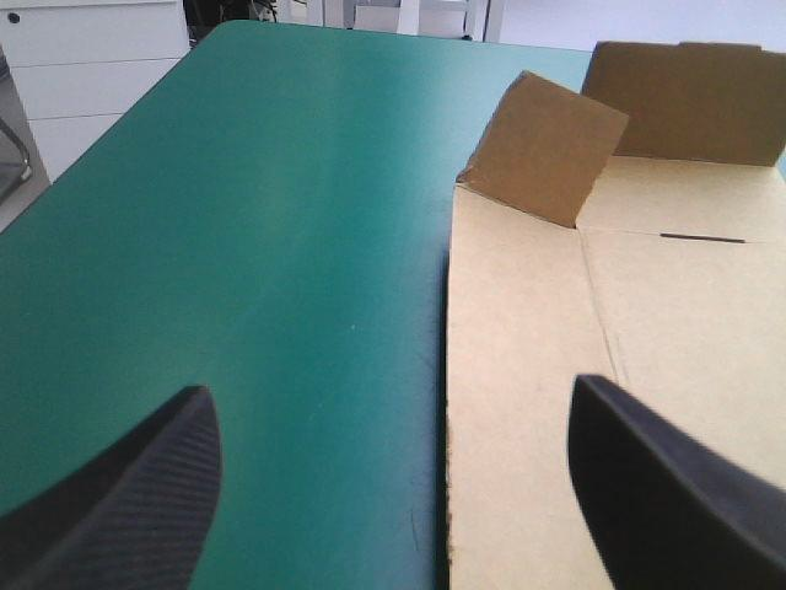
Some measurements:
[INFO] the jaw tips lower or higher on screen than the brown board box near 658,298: Lower
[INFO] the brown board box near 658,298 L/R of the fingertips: Right
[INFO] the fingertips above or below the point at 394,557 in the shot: Above
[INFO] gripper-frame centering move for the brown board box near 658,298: Right by 17 cm / down by 8 cm
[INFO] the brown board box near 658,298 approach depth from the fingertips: 25 cm
